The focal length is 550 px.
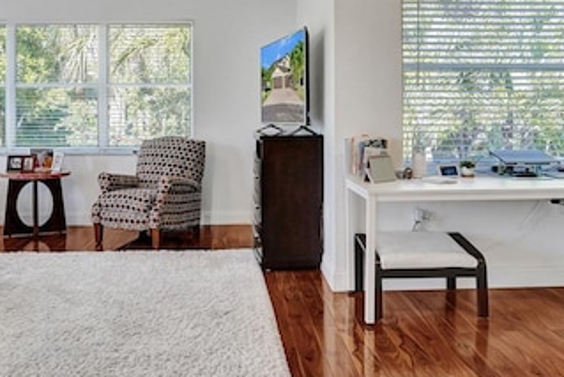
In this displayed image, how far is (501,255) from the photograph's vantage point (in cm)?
374

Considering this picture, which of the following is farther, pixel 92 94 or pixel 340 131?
pixel 92 94

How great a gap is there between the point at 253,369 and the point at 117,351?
2.15ft

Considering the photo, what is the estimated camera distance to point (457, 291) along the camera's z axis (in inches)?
143

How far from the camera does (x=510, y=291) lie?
3697mm

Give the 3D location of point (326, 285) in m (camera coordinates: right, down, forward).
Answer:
(0.28, 0.61, 3.70)

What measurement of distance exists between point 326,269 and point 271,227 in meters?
0.47

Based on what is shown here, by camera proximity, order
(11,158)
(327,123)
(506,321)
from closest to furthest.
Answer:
1. (506,321)
2. (327,123)
3. (11,158)

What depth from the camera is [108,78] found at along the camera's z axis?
537cm

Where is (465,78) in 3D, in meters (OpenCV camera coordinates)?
(1.21, -0.74, 3.65)

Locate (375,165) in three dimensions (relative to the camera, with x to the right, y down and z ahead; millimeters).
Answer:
(531, -144, 3193)

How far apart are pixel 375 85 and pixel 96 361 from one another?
2.24 metres

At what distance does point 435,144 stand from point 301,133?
96 centimetres

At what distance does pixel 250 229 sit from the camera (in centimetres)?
538

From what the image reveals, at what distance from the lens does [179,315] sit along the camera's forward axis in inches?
121

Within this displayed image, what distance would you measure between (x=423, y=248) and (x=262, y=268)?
1.32 meters

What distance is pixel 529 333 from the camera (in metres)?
3.01

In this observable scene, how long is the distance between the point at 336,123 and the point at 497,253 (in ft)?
4.43

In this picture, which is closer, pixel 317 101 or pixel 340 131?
pixel 340 131

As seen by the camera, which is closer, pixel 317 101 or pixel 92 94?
pixel 317 101

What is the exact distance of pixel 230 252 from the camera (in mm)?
4410

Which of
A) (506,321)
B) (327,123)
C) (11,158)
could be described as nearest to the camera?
(506,321)

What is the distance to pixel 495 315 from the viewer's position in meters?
3.25
